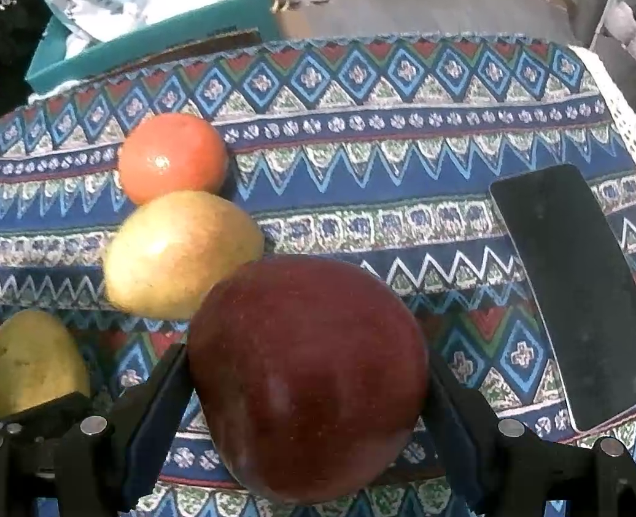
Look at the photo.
### What's the z-distance of point (477, 417) from the camera? A rough figure will do.
8 cm

### How much farther away does point (77, 20) sit than point (252, 400)? A rough figure will do.
30 cm

### I want to know how far point (236, 290) is from the camera. A rough figure will do.
10 cm

### How far does the camera sit from point (542, 172)? A rough figure will do.
21 cm

### What's the z-distance of point (60, 5) from the camera? A rough figure will do.
36 cm

### depth from camera for point (517, 193)
A rough figure will do.
21 cm

### How far is point (252, 400) from point (236, 290)? A rough figure will do.
3 cm

